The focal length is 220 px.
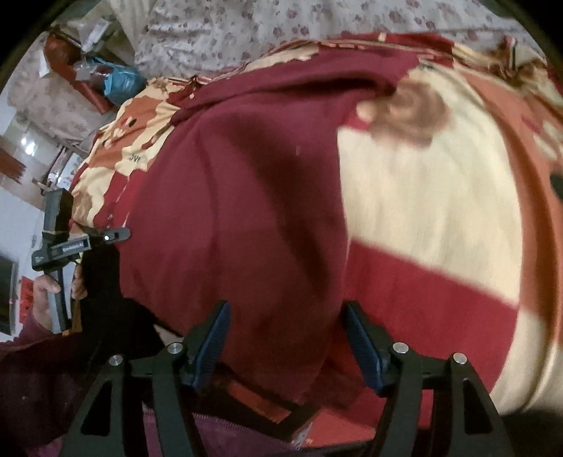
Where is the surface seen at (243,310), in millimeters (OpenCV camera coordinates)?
(-27, 42, 143)

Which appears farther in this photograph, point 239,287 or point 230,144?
point 230,144

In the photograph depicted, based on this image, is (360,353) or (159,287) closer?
(360,353)

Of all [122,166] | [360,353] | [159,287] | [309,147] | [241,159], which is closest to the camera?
[360,353]

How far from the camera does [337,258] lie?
0.120 m

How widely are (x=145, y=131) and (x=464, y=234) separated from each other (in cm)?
70.9

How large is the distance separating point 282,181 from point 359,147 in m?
0.064

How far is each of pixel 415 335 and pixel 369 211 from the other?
8.0cm

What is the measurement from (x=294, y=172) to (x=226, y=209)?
0.064 meters

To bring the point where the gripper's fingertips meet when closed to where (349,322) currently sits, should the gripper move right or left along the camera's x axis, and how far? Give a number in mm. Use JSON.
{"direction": "right", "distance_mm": 32}

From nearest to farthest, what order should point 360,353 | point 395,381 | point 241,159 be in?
1. point 395,381
2. point 360,353
3. point 241,159

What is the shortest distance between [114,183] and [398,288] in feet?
2.093

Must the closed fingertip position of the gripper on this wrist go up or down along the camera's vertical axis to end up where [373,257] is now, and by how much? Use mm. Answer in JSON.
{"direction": "up", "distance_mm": 32}

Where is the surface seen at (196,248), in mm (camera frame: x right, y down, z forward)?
(-77, 0, 181)

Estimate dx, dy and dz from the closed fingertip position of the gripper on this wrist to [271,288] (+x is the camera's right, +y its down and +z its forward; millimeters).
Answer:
(-9, -11, 8)

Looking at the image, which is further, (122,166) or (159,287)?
(122,166)

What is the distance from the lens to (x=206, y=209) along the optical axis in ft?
0.619

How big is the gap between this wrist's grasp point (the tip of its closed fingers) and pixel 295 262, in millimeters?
29

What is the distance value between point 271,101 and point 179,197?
0.147 metres

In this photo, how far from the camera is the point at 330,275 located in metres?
0.120

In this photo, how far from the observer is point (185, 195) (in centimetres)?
21.3

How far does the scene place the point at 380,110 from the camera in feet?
0.487

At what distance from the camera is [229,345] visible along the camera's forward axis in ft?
0.468

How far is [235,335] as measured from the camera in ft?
0.467

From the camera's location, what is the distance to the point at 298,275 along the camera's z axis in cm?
13.1

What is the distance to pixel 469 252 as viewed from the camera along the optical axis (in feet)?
0.303

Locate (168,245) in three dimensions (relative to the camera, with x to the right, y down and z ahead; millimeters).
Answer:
(-120, -3, 205)
